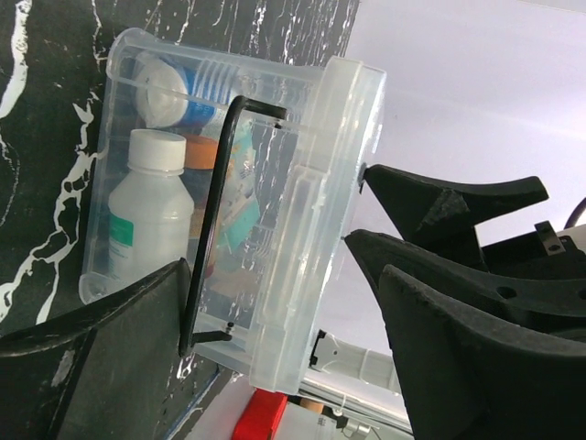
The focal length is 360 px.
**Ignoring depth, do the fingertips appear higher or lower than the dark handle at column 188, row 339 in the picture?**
Higher.

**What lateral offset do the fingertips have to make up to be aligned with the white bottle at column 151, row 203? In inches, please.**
2.7 in to the left.

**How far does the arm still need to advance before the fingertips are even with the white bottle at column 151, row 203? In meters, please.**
Around 0.047 m.

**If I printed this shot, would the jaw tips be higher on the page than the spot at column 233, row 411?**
Yes.

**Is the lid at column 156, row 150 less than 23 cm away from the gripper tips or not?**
Yes.

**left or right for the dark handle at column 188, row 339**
Left.

